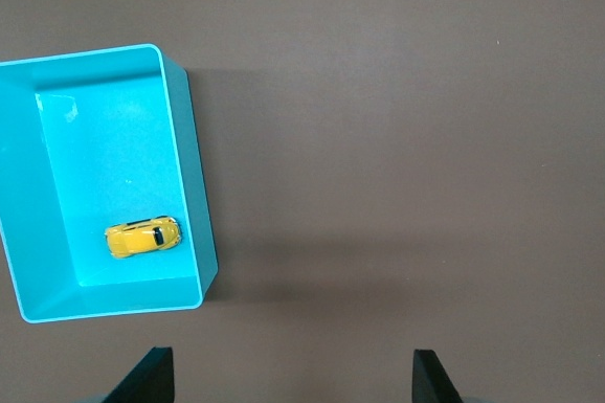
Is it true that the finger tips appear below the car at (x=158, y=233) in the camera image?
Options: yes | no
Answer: yes
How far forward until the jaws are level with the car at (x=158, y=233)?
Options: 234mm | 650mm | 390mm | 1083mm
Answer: 390mm
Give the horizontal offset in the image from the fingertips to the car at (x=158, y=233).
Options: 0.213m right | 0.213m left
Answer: 0.213m left
